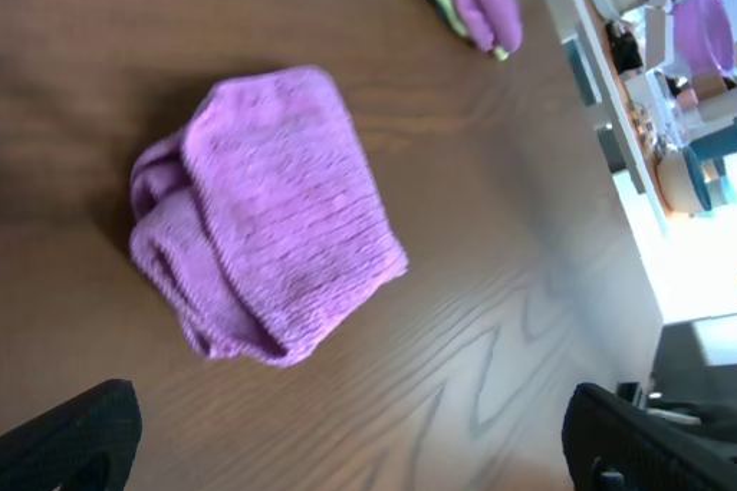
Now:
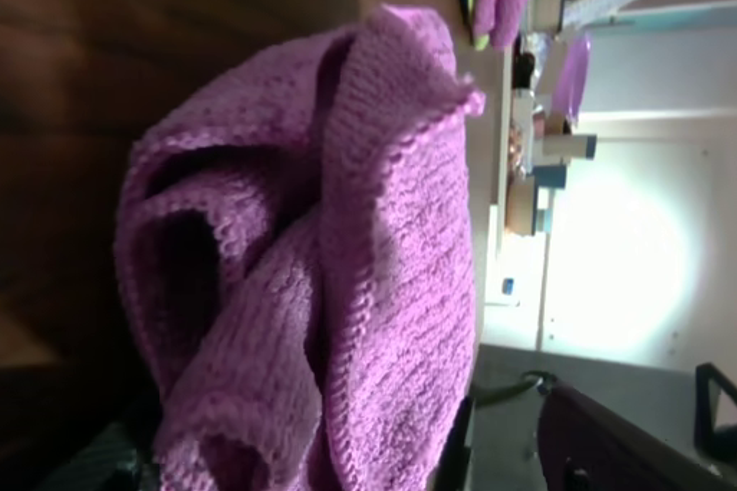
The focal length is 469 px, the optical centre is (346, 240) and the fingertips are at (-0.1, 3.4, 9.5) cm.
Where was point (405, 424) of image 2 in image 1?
[302, 280]
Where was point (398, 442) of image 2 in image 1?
[294, 287]
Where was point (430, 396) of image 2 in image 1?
[329, 270]
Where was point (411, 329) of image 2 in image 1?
[303, 231]
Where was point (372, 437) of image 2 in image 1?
[274, 281]
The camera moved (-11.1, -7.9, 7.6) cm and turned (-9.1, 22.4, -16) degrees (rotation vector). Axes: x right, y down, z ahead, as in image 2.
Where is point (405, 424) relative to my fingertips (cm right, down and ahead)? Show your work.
In image 1: (302, 280)
Lens distortion: small
With the camera's turn undone = (302, 280) rotated by (9.1, -22.4, 16) degrees = (101, 162)
Parallax in x = 101 - 405 = -304 px
Pixels from centre = 101 - 346 = -245 px
Depth = (focal length * move right - pixels from centre * move ahead) / parallax = (469 * (-11.1) - (-245) * 7.6) / (-304) = (-5205.9 - (-1862)) / (-304) = -3343.9 / (-304) = 11.0 cm
Right of the camera = (x - centre x) * depth / focal length = (405 - 346) * 11.0 / 469 = 1.4 cm
Down from the camera = (y - centre y) * depth / focal length = (424 - 240) * 11.0 / 469 = 4.3 cm
From the fingertips = (right, down, depth) - fingertips = (1.4, 4.3, 11.0) - (-0.1, 3.4, 9.5) = (1.5, 0.9, 1.5) cm
Between the fingers? maybe
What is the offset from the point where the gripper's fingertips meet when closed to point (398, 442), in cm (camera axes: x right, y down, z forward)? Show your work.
In image 1: (294, 287)
Lens distortion: small
With the camera's turn undone = (294, 287) rotated by (9.1, -22.4, 16) degrees = (89, 167)
Parallax in x = 89 - 398 = -309 px
Pixels from centre = 89 - 346 = -257 px
Depth = (focal length * move right - pixels from centre * move ahead) / parallax = (469 * (-11.1) - (-257) * 7.6) / (-309) = (-5205.9 - (-1953.2)) / (-309) = -3252.7 / (-309) = 10.5 cm
Right of the camera = (x - centre x) * depth / focal length = (398 - 346) * 10.5 / 469 = 1.2 cm
Down from the camera = (y - centre y) * depth / focal length = (442 - 240) * 10.5 / 469 = 4.5 cm
From the fingertips = (right, down, depth) - fingertips = (1.2, 4.5, 10.5) - (-0.1, 3.4, 9.5) = (1.3, 1.1, 1.0) cm
Between the fingers? maybe
